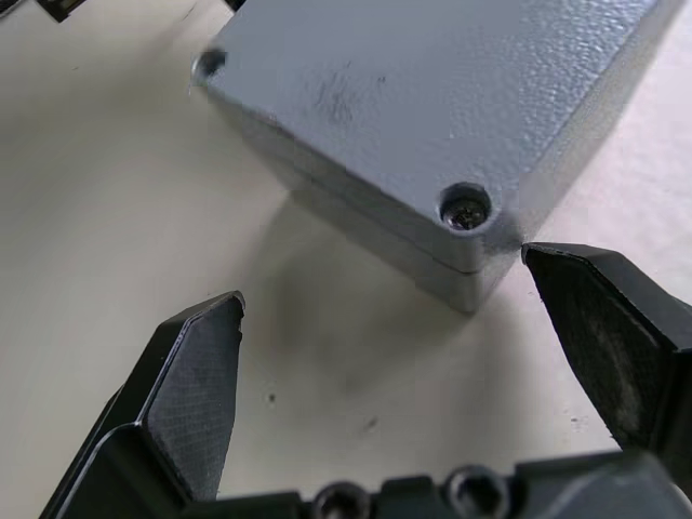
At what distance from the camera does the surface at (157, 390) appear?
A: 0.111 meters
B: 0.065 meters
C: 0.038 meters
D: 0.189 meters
B
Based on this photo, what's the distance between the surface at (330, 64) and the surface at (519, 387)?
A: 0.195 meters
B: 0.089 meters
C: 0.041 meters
B
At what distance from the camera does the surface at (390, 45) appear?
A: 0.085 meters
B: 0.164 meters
A
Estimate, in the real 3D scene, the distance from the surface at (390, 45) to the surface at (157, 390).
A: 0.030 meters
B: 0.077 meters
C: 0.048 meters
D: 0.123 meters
B
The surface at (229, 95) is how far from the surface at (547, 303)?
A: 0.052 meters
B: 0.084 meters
B
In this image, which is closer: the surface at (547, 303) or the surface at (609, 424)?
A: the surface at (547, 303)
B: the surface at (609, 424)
B
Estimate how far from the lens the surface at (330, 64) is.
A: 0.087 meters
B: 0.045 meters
A
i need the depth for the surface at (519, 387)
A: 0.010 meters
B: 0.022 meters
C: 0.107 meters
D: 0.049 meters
C
